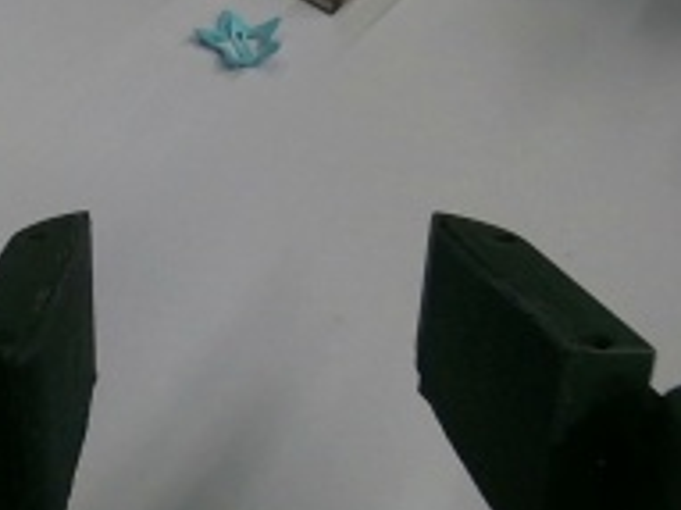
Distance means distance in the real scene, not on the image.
The distance from the spot at pixel x=369, y=376 to the spot at pixel x=429, y=504 is 0.030 m.
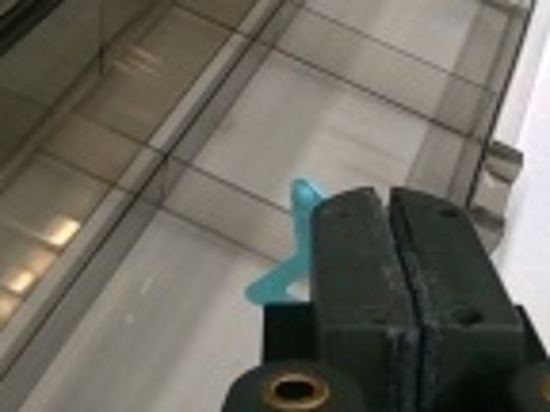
The distance from the spot at pixel x=36, y=352 to the spot at pixel x=154, y=101 is 0.079 m.
